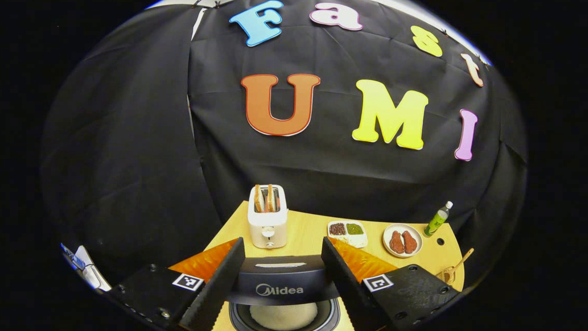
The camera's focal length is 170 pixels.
How far apart, point to point, are the surface at (329, 97) and the surface at (229, 110), in mm?
Answer:
407 millimeters
Which of these two is further from the camera: the surface at (292, 198), the surface at (210, 226)?
Answer:
The surface at (210, 226)
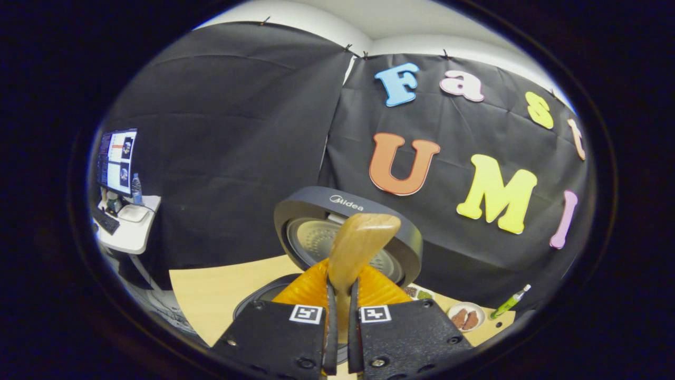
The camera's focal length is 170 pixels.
How far apart, point to point, are the surface at (307, 73) and the surface at (321, 235), in mm?
Answer:
962 millimeters
Which of these two is further from the camera: the surface at (354, 152), the surface at (430, 219)?
Answer:
The surface at (354, 152)
